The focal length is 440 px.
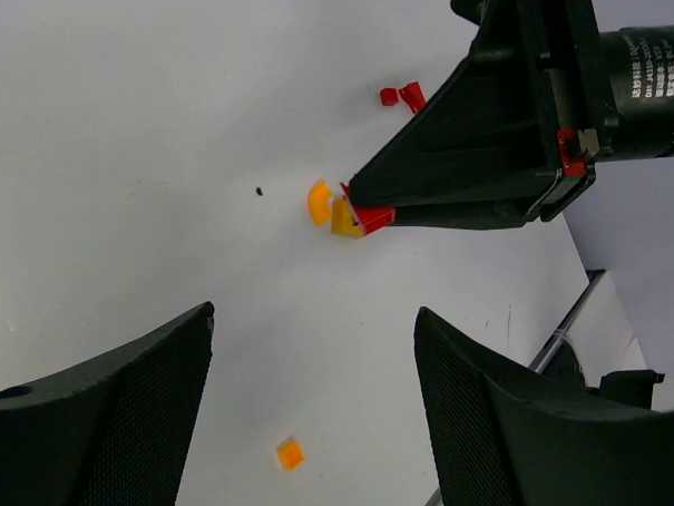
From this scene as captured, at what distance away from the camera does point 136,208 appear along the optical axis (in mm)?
315

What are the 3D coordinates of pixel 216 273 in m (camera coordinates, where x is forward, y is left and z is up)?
(0.343, 0.095, -0.016)

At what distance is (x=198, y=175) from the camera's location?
346mm

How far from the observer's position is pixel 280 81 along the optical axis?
40.6 centimetres

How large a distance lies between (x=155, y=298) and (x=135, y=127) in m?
0.128

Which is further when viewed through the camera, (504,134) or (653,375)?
(653,375)

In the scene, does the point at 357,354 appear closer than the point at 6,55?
No

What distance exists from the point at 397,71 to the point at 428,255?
21.4 cm

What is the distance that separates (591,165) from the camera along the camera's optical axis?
164mm

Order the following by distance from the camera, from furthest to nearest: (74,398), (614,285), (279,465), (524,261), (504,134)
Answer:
(614,285), (524,261), (279,465), (504,134), (74,398)

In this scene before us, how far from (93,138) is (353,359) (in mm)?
281

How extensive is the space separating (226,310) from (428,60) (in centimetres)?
40.0

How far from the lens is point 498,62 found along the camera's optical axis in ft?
0.597

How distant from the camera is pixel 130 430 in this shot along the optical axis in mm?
87

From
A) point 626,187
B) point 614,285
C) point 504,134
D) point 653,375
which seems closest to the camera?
point 504,134

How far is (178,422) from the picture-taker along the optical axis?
114 millimetres

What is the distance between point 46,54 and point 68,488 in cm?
32.7

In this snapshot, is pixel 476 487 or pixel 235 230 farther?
pixel 235 230

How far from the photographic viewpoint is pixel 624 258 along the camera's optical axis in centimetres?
69.9

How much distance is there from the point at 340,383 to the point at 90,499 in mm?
333

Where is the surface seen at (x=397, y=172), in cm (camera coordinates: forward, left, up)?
(18.3, -2.5, 3.4)

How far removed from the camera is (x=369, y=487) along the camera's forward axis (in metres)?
0.397

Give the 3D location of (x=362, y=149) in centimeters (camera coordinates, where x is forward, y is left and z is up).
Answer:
(45.4, -2.6, 10.7)
